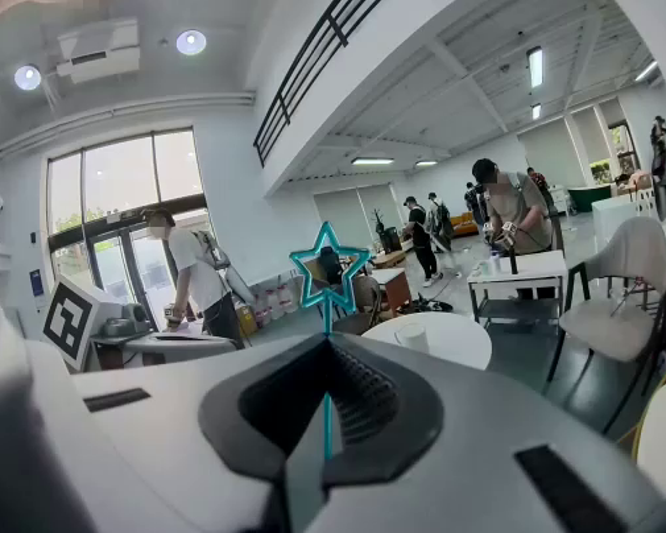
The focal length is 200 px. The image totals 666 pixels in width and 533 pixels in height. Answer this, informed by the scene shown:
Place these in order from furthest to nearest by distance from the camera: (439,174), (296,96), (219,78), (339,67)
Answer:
(439,174) → (219,78) → (296,96) → (339,67)

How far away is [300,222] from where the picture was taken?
4.544 metres

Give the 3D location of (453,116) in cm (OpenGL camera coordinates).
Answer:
(232.8, 277.5, -277.3)

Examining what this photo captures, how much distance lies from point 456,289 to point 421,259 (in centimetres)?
87.6

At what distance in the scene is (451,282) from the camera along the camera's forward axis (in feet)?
10.373

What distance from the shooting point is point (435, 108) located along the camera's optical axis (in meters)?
2.408

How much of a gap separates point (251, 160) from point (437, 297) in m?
4.580

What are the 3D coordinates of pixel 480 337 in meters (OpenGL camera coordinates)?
(0.502, -0.257, -0.586)

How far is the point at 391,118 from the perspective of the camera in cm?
254.3

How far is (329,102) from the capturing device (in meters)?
1.697

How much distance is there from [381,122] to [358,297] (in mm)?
2763

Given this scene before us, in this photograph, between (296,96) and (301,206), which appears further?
(301,206)

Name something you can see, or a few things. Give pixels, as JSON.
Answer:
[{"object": "teal outline star stick", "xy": [330, 277]}]

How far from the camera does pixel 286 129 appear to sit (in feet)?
8.222

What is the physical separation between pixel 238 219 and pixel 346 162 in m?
2.696

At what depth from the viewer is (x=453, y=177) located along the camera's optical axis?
4.832m

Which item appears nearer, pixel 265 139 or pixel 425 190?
pixel 265 139

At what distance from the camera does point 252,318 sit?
10.408 ft
